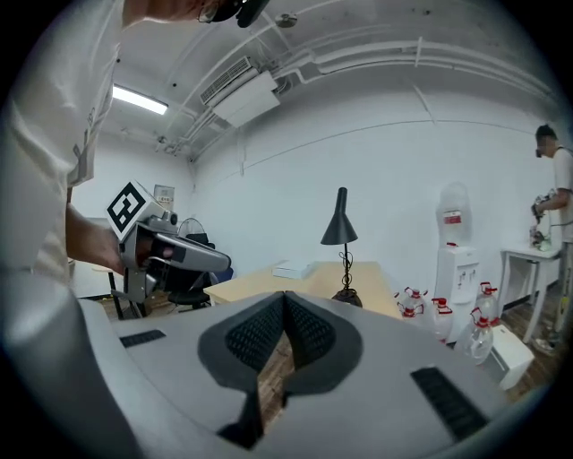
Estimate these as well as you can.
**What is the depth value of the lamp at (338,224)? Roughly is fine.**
50cm or so.

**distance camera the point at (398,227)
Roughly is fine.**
104cm.

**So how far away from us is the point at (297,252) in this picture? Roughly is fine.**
Close to 151cm.

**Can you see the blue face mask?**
No

